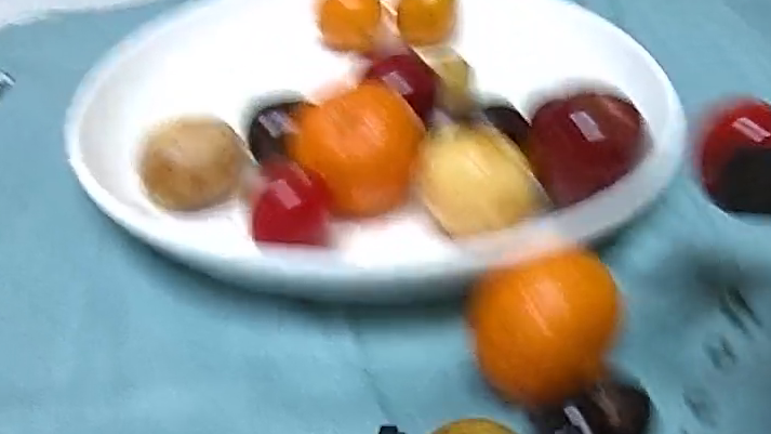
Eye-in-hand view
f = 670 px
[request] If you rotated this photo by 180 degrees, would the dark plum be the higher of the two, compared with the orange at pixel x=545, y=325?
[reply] Yes
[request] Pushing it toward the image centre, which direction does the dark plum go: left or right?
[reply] Left
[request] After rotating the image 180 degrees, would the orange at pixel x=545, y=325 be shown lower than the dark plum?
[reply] Yes
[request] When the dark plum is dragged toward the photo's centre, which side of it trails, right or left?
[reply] Right
